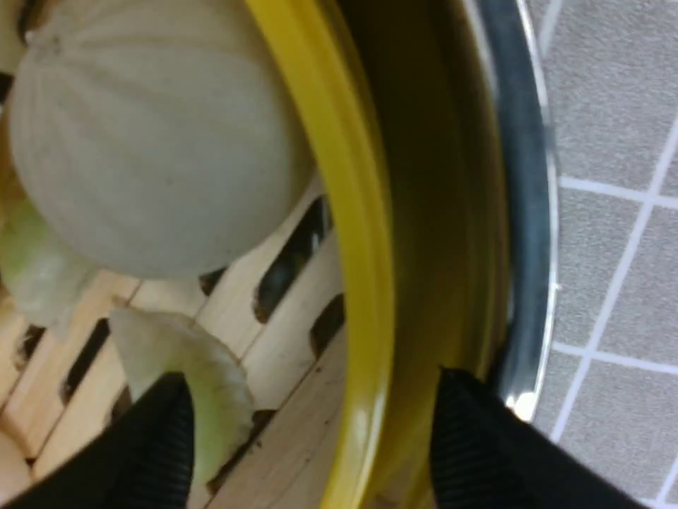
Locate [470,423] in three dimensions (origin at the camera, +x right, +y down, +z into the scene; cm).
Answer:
(2.0, 2.6, 10.0)

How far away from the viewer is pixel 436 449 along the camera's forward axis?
0.12 m

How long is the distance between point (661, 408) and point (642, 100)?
0.09m

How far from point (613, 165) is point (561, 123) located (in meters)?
0.02

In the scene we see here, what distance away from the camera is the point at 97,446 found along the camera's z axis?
8.7 centimetres

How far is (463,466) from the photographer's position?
0.10 meters

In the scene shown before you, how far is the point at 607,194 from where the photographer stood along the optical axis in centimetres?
16.6

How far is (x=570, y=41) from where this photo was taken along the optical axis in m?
0.15

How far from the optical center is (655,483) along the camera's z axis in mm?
200

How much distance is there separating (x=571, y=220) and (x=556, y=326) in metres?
0.03

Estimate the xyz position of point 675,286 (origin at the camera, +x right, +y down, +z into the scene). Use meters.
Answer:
(0.089, 0.009, 0.176)

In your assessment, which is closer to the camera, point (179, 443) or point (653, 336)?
point (179, 443)

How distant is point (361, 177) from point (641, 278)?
115 mm

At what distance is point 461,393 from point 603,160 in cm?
8.6

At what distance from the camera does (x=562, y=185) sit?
165mm

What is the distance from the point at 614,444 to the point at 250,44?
0.16m

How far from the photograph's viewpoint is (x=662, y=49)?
153mm

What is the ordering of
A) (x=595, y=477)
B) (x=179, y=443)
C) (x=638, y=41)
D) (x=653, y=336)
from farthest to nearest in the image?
(x=653, y=336)
(x=638, y=41)
(x=179, y=443)
(x=595, y=477)

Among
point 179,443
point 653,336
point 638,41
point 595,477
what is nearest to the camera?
point 595,477

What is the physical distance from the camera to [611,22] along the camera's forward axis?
151mm

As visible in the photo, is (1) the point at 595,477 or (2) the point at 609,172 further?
(2) the point at 609,172

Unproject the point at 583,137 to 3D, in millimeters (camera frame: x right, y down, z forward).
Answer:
(59, -29, 161)

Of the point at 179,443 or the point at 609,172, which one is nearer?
the point at 179,443
